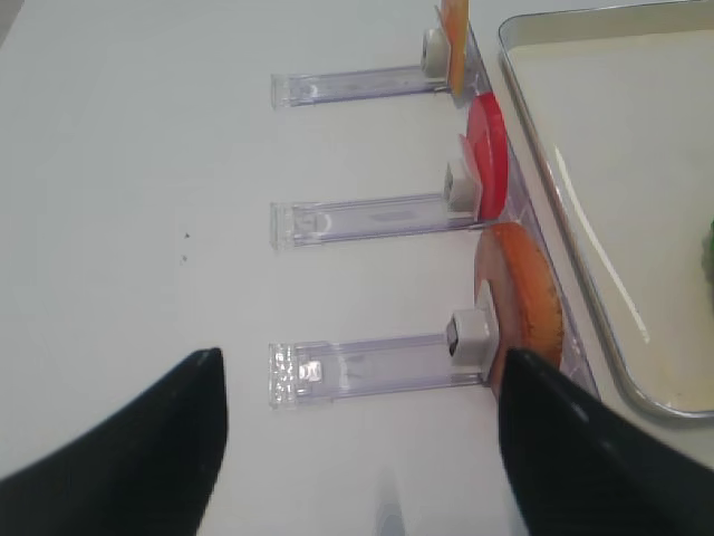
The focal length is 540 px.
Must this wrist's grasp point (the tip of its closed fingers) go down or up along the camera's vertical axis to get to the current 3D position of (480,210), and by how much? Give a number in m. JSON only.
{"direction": "up", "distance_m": 0.048}

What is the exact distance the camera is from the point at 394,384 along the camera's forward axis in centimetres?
29.6

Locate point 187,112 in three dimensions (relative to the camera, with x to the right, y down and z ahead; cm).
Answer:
(-14.2, -10.9, 45.7)

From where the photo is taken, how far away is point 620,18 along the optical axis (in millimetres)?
442

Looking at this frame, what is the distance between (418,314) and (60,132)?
34.0 cm

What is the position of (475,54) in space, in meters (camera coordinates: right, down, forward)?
(0.095, -0.152, 0.442)

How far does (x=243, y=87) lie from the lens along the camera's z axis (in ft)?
1.54

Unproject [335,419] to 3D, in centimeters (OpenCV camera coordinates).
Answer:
(-1.2, 9.3, 29.0)

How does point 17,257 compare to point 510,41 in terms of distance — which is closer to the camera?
point 17,257

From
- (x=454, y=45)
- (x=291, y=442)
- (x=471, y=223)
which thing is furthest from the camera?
(x=454, y=45)

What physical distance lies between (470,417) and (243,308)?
149 mm

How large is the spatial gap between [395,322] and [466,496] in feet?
0.33

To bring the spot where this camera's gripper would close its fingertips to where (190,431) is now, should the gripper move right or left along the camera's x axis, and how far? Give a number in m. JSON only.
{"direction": "left", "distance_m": 0.031}

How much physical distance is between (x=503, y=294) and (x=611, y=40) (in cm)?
30.6

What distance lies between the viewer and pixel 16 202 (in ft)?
1.36

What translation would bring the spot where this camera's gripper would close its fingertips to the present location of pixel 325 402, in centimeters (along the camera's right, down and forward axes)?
(-1.9, 5.8, 17.4)

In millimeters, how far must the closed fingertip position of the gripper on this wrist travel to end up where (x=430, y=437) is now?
173

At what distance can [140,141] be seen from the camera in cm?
44.1

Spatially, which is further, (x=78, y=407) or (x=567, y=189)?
(x=567, y=189)

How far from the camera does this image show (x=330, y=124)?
43.1 cm

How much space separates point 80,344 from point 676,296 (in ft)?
1.14

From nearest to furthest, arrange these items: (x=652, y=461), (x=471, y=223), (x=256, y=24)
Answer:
(x=652, y=461) → (x=471, y=223) → (x=256, y=24)

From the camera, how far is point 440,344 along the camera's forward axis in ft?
1.00

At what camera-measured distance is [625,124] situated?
0.39 m

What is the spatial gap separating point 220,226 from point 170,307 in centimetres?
6.7

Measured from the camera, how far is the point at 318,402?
0.30m
